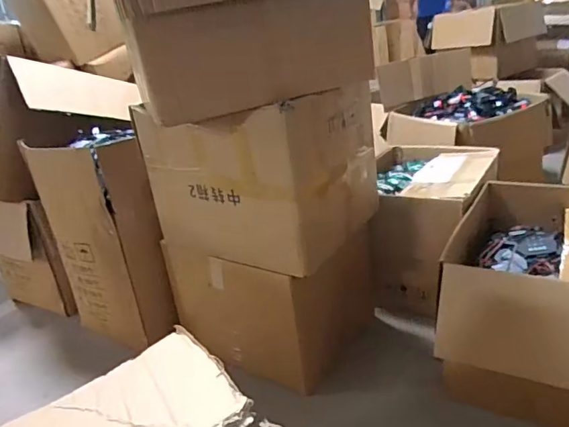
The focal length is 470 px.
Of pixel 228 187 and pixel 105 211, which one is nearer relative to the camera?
pixel 228 187

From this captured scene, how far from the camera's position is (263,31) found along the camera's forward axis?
1020 millimetres

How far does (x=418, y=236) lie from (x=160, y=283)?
865 mm

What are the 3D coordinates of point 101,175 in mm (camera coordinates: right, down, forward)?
(-543, -113, 1401)

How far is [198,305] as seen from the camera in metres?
1.50

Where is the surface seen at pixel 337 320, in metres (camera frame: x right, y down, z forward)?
(0.154, 0.312, 1.376)

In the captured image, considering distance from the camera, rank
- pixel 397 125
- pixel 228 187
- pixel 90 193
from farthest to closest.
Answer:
1. pixel 397 125
2. pixel 90 193
3. pixel 228 187

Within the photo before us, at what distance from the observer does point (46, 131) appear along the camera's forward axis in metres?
1.62

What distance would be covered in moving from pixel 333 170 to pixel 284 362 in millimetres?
566

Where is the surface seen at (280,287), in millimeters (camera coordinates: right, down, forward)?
(-10, 194, 1233)

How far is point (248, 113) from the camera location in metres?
1.06

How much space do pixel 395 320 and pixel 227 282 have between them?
2.041 ft

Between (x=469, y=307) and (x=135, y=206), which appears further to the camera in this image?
(x=135, y=206)

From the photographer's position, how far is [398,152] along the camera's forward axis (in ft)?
6.93

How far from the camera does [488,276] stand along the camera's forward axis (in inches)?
43.12

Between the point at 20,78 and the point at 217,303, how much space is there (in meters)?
0.98

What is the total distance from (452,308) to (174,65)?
0.82 m

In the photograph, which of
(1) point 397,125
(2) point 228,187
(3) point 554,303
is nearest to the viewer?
(3) point 554,303

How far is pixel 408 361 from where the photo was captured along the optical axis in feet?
4.42

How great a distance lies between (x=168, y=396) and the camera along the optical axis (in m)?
0.43

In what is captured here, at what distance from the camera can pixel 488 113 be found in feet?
7.85

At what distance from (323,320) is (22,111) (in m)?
1.19

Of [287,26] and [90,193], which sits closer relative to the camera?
[287,26]
